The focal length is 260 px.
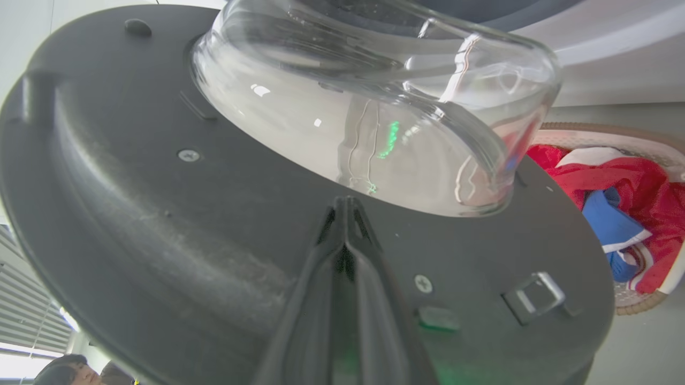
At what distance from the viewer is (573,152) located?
1.374ft

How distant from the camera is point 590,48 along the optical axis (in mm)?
273

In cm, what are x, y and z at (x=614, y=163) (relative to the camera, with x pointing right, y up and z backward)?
(40.4, 3.8, -37.4)

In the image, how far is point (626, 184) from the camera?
1.205 ft

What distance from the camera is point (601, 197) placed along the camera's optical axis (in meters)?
0.379

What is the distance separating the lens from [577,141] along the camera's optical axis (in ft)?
1.286

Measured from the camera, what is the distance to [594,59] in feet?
0.911

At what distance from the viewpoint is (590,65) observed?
0.958 ft

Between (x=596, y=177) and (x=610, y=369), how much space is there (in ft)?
1.069

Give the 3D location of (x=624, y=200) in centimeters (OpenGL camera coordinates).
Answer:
(41.5, -1.7, -36.8)

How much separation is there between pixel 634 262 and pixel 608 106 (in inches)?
9.23

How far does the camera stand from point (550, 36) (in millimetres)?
274

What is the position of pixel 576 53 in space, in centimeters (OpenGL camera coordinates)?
(26.5, 15.3, -28.7)

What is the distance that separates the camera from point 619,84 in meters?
0.317
